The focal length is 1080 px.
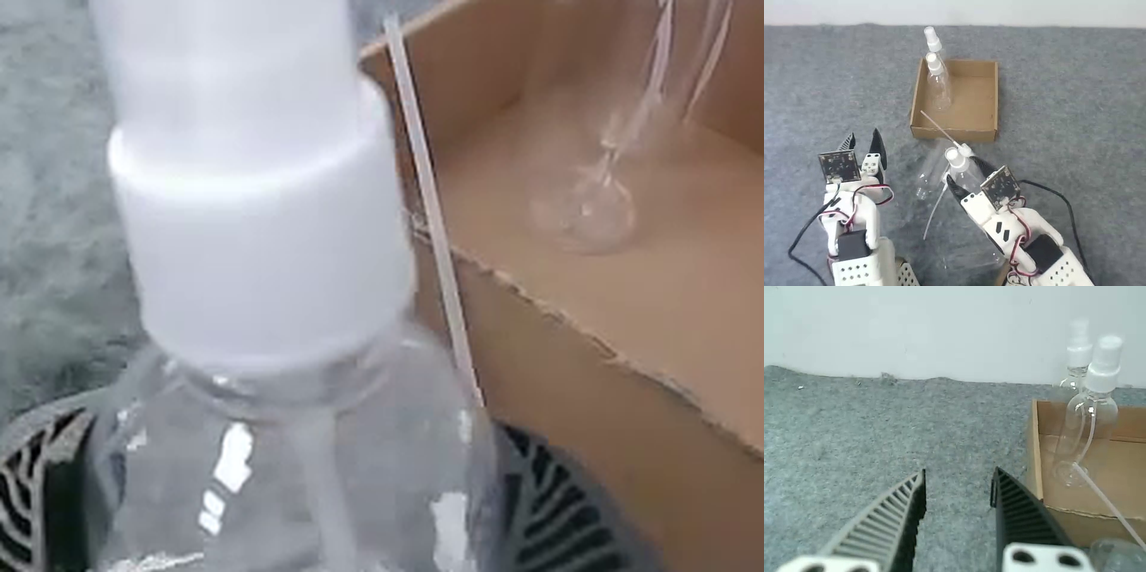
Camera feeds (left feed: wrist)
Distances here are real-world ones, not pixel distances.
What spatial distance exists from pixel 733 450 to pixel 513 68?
16.0 centimetres

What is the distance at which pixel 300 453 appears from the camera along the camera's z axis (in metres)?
0.101

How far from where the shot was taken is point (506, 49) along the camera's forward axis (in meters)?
0.322

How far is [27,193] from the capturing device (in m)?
0.297

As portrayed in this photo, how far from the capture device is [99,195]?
300 millimetres

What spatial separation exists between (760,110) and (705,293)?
2.83 inches

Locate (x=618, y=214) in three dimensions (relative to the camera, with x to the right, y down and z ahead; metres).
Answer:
(0.069, -0.021, 0.319)

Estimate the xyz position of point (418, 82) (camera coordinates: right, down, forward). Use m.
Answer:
(0.010, -0.056, 0.293)

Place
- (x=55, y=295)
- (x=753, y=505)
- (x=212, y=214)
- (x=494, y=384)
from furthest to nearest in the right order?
(x=55, y=295) > (x=494, y=384) > (x=753, y=505) > (x=212, y=214)

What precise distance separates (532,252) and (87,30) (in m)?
0.167

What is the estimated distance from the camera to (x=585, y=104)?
0.311m

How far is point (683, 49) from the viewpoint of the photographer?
27.9cm

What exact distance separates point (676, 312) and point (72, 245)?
0.533ft

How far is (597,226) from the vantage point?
0.315 metres

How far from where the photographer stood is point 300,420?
0.330ft

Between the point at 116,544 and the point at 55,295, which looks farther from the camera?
the point at 55,295

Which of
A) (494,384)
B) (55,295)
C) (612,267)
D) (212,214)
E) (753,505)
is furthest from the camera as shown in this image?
(612,267)

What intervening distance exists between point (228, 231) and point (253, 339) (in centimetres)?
1.1

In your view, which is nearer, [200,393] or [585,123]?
[200,393]

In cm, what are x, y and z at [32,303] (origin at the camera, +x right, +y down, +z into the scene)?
(-8.9, 0.4, 26.9)

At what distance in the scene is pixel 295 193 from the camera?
8.5 cm

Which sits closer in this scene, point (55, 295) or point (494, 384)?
point (494, 384)

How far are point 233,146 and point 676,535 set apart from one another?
0.176 m
